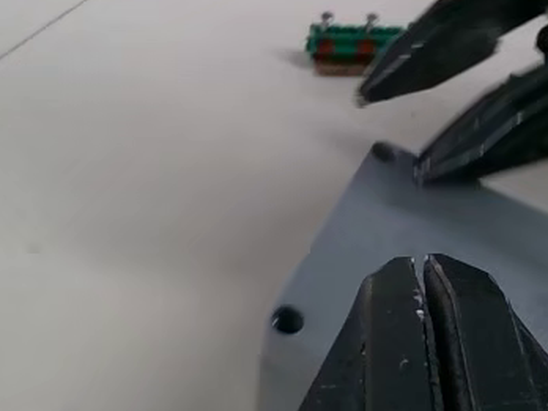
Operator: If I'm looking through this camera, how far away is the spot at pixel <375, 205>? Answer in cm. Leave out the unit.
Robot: 16.2
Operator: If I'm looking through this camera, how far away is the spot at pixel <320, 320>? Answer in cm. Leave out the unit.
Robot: 14.2
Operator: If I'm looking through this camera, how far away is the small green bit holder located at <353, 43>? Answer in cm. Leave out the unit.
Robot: 27.9
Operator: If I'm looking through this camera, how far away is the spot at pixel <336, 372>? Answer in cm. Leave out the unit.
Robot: 6.8
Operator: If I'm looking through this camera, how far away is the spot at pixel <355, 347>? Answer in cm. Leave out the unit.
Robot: 7.0
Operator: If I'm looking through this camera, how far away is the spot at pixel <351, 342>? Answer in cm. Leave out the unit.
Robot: 7.1
